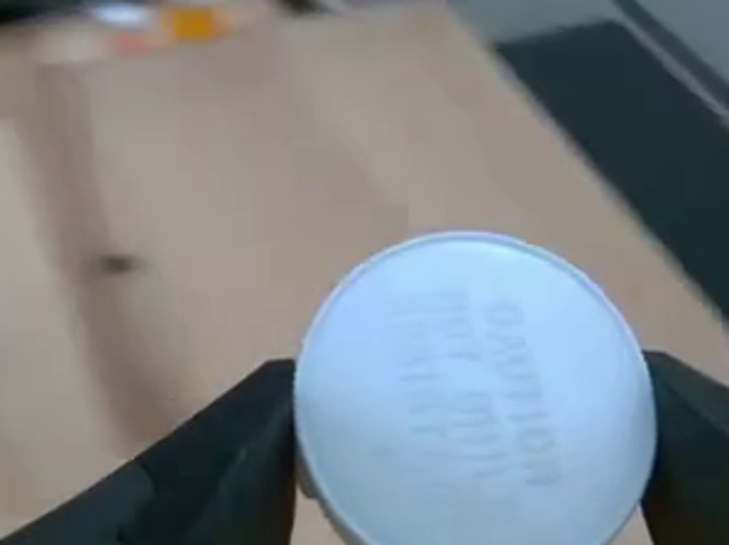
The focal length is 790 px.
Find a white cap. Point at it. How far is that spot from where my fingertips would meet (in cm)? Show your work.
Where the fingertips would meet: pixel (456, 392), depth ~ 10.9 cm
White cap: pixel (475, 414), depth ~ 9.2 cm
Forward = object depth - fingertip depth = 9.2 - 10.9 = -1.7 cm
Right of the fingertips ~ 0.1 cm
Down from the fingertips ~ 0.0 cm
Straight-line distance = sqrt(forward**2 + right**2 + down**2) = sqrt((-1.7)**2 + 0.1**2 + 0.0**2) = 1.7 cm
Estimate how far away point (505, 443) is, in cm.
9.1
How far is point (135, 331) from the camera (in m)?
0.449
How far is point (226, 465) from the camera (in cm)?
7.5
